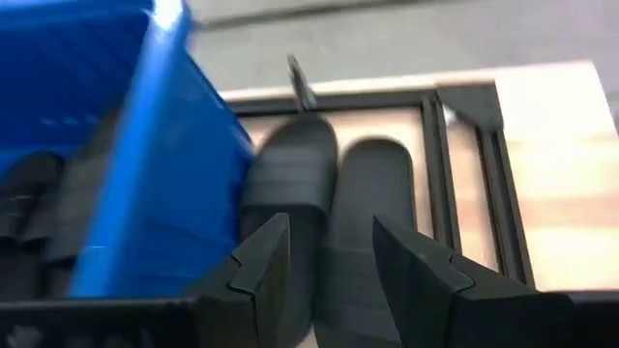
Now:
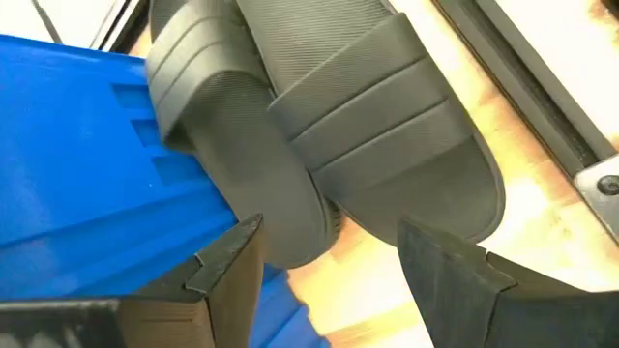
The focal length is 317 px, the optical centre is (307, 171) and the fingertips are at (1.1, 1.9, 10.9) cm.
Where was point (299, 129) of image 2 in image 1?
[329, 270]
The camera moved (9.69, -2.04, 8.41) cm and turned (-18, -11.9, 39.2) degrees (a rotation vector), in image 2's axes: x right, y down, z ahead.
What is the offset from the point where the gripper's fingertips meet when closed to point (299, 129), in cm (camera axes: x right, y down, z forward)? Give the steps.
Match in image 1: (329, 270)
Lens distortion: small
Corrected for the turn = (329, 270) rotated by (18, 11.9, -39.2) degrees = (417, 118)
Disparity in x = 417 - 299 = 118 px
Pixels from centre = 417 - 307 = 110 px
Depth = (focal length × move right - pixels from centre × move ahead) / disparity = (317 × 9.69 - 110 × 8.41) / 118 = (3071.73 - 925.1) / 118 = 2146.63 / 118 = 18.2 cm
Right of the camera = (x - centre x) × depth / focal length = (299 - 307) × 18.2 / 317 = -0.5 cm
Down from the camera = (y - centre y) × depth / focal length = (129 - 171) × 18.2 / 317 = -2.4 cm
Offset = (right, down, depth) - fingertips = (-0.5, -2.4, 18.2) - (1.1, 1.9, 10.9) = (-1.6, -4.3, 7.3) cm
Would closing now pinch that exact spot? no
